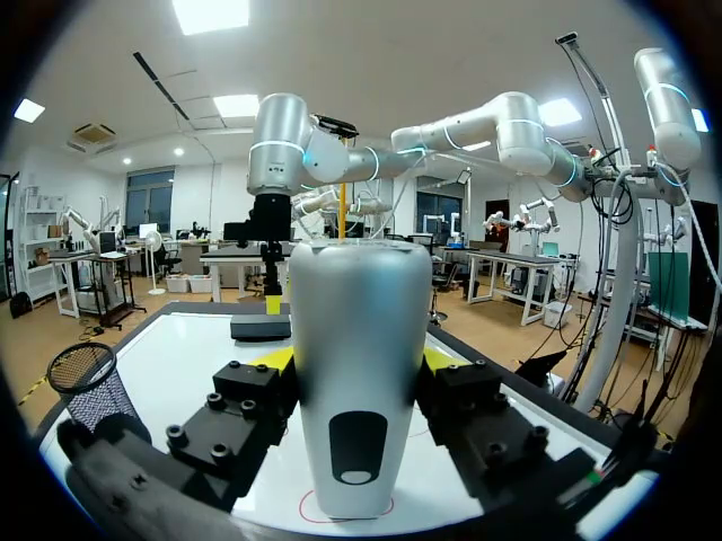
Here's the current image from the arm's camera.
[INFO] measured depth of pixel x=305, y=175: 426mm
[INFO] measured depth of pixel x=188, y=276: 3105mm
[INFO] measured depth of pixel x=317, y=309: 76mm
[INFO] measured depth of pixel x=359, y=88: 2212mm
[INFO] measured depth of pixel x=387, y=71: 1844mm
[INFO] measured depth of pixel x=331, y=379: 77mm
